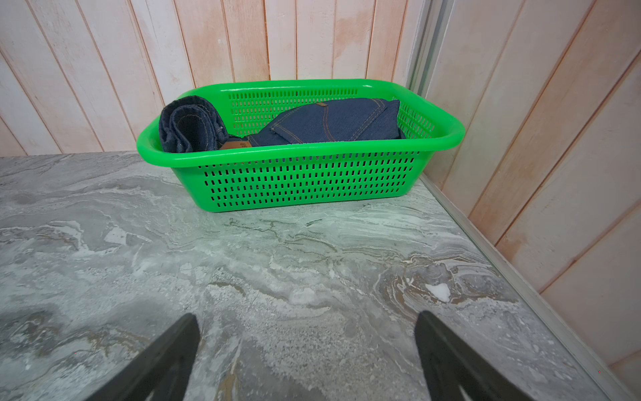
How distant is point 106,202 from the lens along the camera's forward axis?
0.314 m

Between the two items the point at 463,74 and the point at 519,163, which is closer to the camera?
the point at 519,163

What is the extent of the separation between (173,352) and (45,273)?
272 millimetres

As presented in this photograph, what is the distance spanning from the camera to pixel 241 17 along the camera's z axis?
14.52 inches

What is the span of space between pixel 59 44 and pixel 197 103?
309mm

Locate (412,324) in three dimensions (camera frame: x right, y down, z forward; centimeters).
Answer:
(9.1, 10.2, 19.2)

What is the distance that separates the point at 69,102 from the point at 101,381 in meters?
0.468

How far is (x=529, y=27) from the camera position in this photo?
261mm

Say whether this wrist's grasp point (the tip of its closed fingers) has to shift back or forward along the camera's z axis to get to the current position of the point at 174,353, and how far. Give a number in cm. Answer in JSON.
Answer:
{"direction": "back", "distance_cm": 1.7}

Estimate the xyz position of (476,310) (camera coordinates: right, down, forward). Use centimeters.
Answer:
(15.3, 9.6, 20.0)

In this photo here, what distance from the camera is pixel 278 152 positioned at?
217 millimetres

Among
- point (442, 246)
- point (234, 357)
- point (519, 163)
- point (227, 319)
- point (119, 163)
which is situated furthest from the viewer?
point (119, 163)

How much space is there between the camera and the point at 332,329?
189 mm

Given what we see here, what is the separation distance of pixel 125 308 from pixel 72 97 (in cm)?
41.6

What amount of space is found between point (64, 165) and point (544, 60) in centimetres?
70.6

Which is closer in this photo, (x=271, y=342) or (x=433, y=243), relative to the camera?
(x=271, y=342)

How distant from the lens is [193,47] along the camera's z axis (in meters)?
0.384

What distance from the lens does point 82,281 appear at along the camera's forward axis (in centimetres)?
22.4

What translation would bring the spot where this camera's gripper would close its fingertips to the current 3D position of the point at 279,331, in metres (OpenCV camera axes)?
(-0.020, 0.055, 0.094)

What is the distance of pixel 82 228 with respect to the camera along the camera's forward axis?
0.279 meters

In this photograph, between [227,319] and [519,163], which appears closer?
[227,319]

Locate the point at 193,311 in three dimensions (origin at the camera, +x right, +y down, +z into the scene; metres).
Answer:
(-0.100, 0.096, 0.201)

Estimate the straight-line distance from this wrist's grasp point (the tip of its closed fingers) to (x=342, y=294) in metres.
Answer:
0.128

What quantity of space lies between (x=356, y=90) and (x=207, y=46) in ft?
0.897

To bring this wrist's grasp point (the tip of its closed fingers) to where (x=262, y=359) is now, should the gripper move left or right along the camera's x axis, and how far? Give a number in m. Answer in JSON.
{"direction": "left", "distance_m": 0.032}

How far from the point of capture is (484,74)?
31.8 centimetres

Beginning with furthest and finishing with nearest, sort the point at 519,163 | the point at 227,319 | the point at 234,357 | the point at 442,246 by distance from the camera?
the point at 519,163, the point at 442,246, the point at 227,319, the point at 234,357
